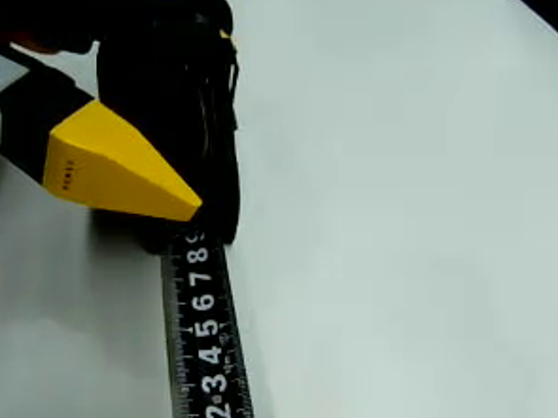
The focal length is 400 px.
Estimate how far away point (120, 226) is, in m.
0.176
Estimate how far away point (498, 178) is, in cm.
17.2
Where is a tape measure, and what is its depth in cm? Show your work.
Pixel: (210, 388)
Endpoints: (171, 362), (241, 351)
Apparent span = √((241 - 171)² + (362 - 351)²) = 71 px
True span ≈ 2.2 cm
Distance from the camera = focal length · true span / apparent span = 400 · 2.2 / 71 = 12.4 cm
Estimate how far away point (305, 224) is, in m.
0.168
